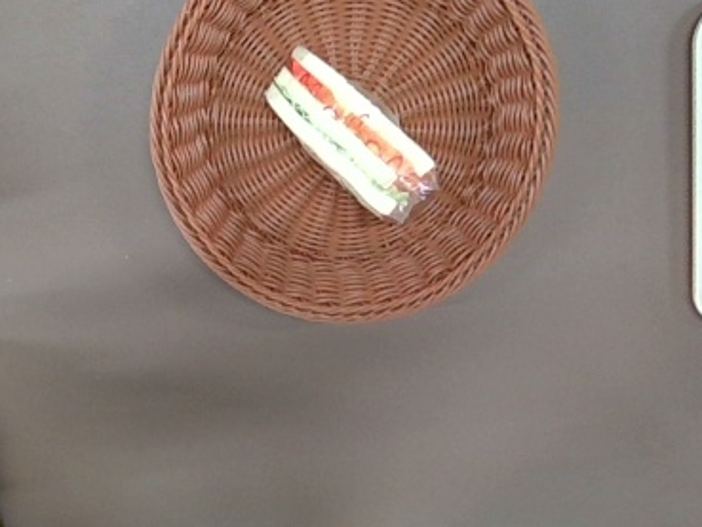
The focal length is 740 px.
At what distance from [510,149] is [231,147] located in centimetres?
21.2

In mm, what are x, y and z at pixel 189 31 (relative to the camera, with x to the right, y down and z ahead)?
(-113, -161, 515)

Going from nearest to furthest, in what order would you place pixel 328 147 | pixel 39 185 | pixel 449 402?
1. pixel 328 147
2. pixel 39 185
3. pixel 449 402

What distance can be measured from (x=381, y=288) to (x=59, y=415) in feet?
1.022

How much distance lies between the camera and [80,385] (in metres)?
0.629

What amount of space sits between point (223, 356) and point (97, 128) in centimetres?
21.8

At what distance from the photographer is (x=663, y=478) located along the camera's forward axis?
2.304 feet

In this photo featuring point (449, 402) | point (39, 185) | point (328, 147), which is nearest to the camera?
point (328, 147)

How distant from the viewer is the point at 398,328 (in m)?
0.643

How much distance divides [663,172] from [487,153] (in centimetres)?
14.9

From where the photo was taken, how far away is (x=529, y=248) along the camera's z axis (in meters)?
0.637

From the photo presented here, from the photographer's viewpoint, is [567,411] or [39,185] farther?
[567,411]

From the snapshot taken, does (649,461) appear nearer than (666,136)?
No

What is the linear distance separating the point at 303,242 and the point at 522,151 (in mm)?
179

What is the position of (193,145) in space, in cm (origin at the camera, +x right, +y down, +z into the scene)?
(-12.1, -9.0, 56.1)

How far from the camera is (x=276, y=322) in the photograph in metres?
0.631

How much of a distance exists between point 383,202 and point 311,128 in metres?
0.083

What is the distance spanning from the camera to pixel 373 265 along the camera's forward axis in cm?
60.6

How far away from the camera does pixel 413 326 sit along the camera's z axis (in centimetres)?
64.4

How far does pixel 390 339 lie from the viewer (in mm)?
645

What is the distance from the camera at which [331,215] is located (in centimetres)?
60.0

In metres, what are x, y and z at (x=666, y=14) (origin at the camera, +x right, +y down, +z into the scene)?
(0.235, -0.186, 0.602)

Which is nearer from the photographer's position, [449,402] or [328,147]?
[328,147]
